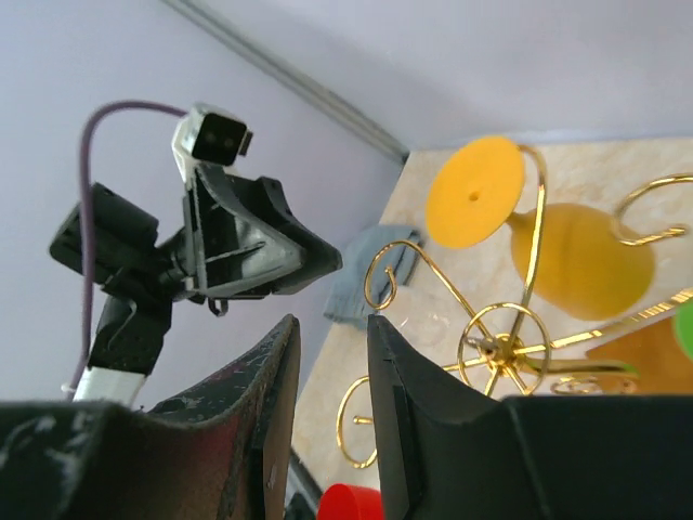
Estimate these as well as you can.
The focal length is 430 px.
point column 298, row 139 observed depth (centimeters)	90
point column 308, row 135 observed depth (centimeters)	91
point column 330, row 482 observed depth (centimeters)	76
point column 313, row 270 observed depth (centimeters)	30
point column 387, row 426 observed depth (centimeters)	9
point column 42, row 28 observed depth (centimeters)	66
